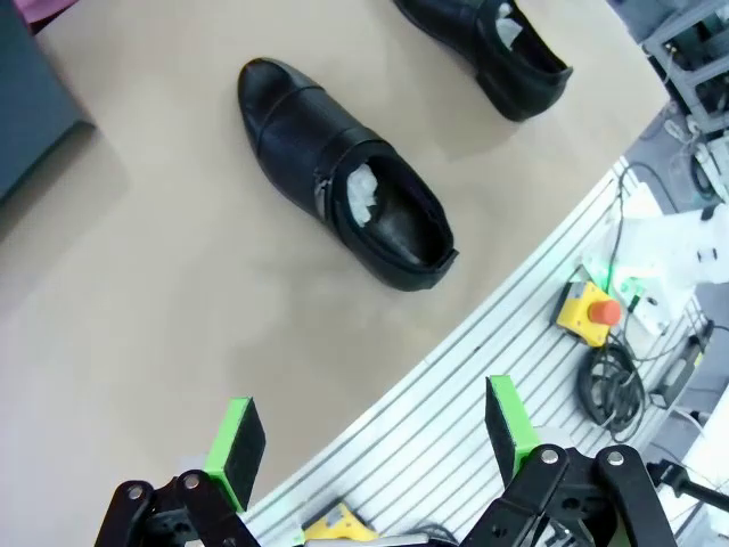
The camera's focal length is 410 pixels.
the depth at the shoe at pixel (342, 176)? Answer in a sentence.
The camera is 31.4 centimetres from the shoe at pixel (342, 176).
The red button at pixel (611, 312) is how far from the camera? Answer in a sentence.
It's 51.1 centimetres away.
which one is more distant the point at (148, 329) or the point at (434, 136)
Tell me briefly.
Farther: the point at (434, 136)
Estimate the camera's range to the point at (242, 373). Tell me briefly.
Looks like 37.5 centimetres.
